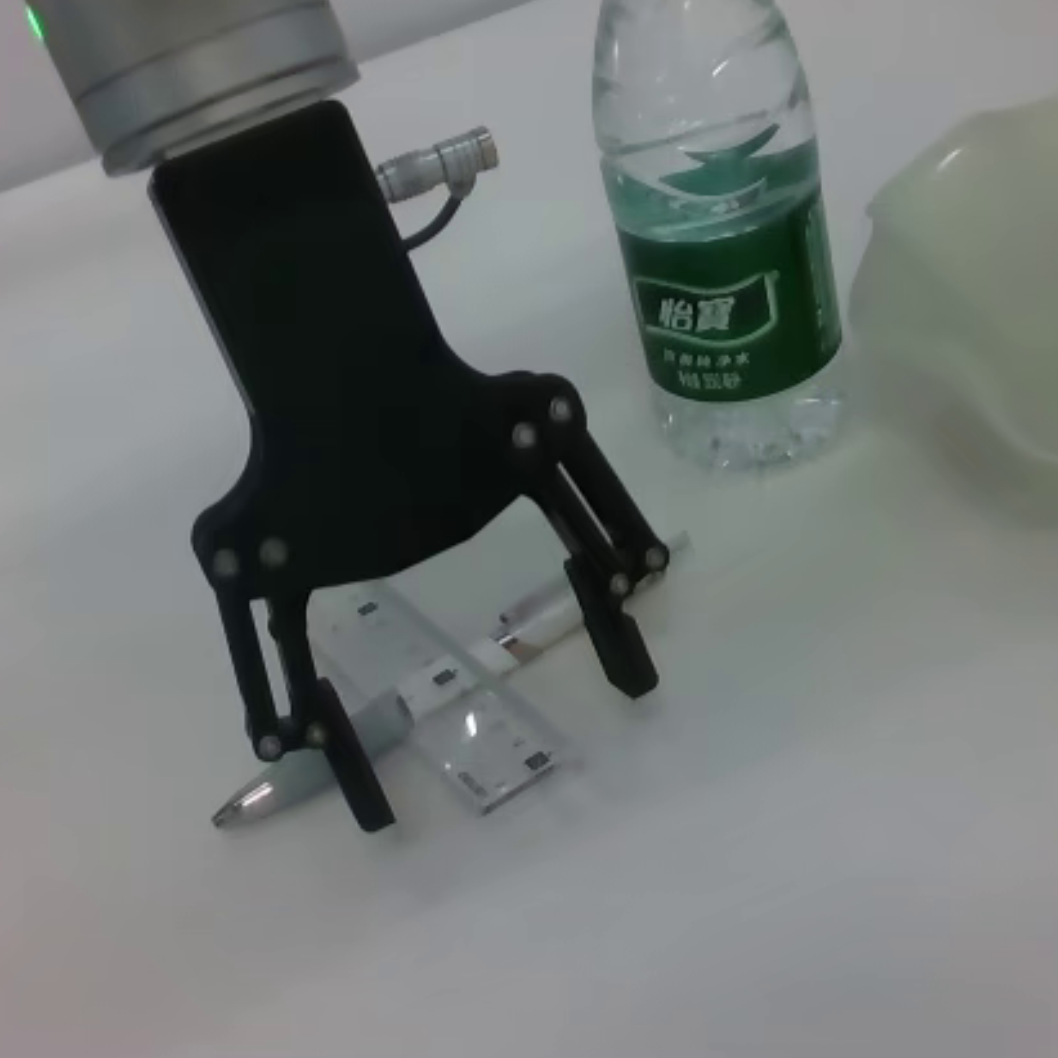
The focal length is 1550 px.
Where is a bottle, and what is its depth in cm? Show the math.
Position in the image: (706, 140)
Edges: (605, 180), (814, 151)
Size in the image = √((814 − 605)² + (180 − 151)²) = 211 px
Actual size ≈ 5.7 cm
Distance from the camera = focal length × actual size / size in the image = 1550 × 5.7 / 211 = 41.9 cm
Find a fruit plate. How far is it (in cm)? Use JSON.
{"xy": [1002, 232], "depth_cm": 48.1}
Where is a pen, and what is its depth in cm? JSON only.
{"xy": [547, 616], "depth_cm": 42.7}
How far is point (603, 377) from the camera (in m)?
0.53
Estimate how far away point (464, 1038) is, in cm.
33.2
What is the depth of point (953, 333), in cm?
44.9
